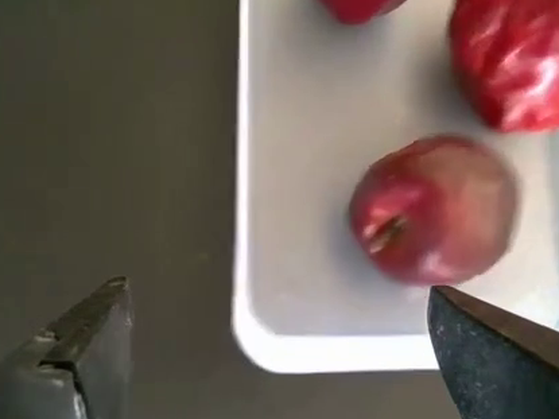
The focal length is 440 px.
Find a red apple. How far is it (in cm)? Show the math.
Position in the image: (434, 197)
Edges: (362, 248), (513, 176)
Span in the image = sqrt((513 - 362)^2 + (248 - 176)^2) = 167 px
Real span ≈ 7.1 cm
Distance from the camera = focal length * real span / span in the image = 440 * 7.1 / 167 = 18.7 cm
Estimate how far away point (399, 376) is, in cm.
22.7
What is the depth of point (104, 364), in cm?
8.0
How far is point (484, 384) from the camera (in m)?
0.083
